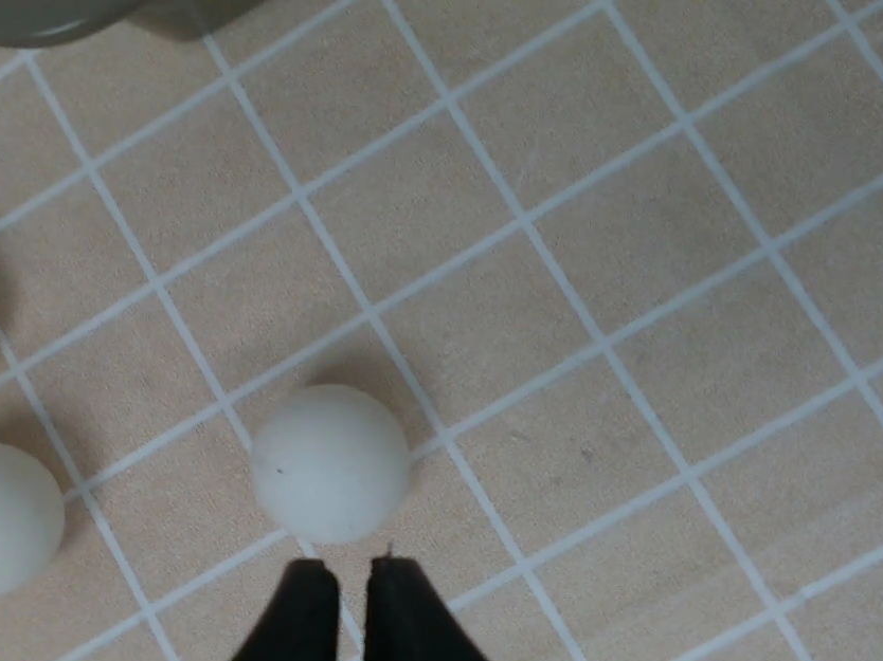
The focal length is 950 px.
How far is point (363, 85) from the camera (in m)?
0.263
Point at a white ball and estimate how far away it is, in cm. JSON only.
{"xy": [328, 447], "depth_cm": 22.2}
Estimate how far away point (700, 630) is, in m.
0.241
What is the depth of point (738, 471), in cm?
24.2
